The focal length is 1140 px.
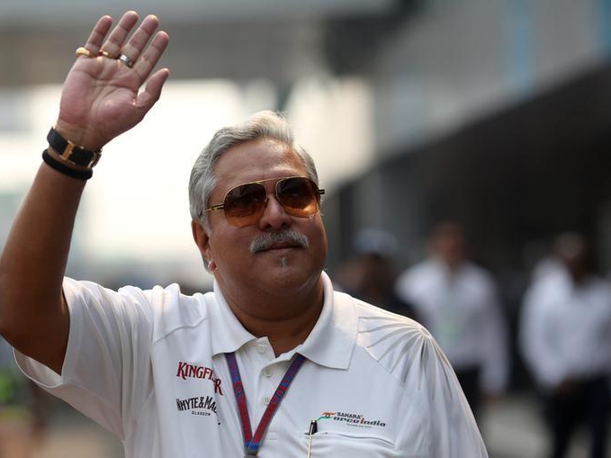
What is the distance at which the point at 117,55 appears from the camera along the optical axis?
292 cm

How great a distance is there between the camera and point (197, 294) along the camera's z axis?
337cm

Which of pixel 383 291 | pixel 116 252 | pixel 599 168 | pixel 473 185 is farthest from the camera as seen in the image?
pixel 116 252

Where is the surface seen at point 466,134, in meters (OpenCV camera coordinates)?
(2.32, -1.36, 16.48)

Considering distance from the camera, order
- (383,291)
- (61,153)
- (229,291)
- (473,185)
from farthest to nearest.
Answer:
(473,185), (383,291), (229,291), (61,153)

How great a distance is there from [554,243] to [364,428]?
54.1ft

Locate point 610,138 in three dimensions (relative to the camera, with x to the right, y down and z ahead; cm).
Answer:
(443, -132, 1662)

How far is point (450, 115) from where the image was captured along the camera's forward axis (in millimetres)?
16006

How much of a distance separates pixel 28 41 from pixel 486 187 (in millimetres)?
8775

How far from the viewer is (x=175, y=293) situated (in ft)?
10.7

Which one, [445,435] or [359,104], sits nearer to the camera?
[445,435]

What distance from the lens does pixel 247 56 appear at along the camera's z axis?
20638 mm

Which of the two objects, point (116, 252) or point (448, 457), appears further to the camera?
point (116, 252)

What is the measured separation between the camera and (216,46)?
761 inches

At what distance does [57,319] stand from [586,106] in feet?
37.9

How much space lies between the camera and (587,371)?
30.8ft

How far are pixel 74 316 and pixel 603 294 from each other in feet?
24.4

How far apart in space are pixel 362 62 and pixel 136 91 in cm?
1964

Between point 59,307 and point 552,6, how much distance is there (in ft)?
32.5

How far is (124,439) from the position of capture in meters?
3.15

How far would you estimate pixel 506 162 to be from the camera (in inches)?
742

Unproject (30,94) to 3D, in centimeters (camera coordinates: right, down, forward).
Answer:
(-549, -269, 2280)

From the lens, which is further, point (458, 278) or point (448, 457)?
point (458, 278)
